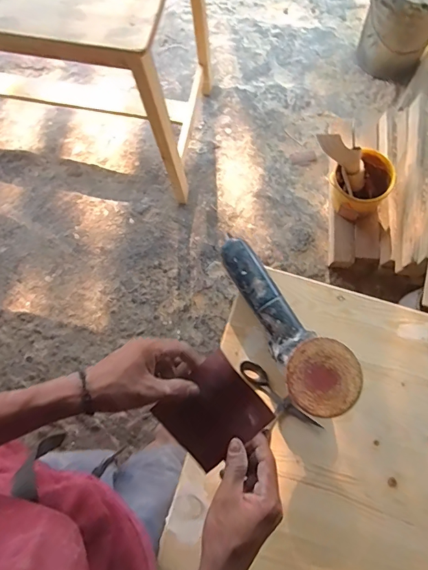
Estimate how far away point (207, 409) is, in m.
0.46
